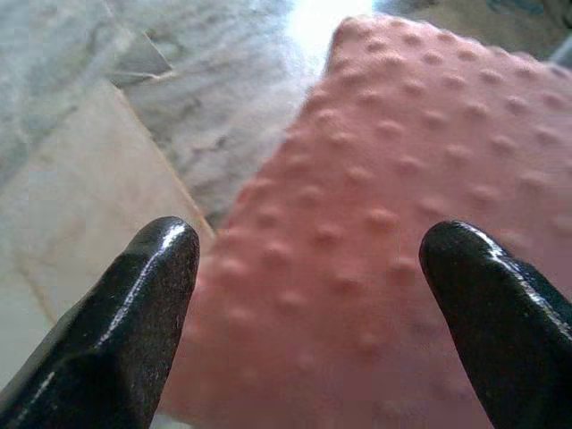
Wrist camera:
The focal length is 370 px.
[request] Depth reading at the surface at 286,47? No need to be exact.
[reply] 73cm
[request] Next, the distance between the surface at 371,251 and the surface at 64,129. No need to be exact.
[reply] 53cm
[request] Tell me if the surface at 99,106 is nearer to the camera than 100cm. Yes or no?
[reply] yes
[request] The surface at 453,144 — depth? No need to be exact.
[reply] 15cm
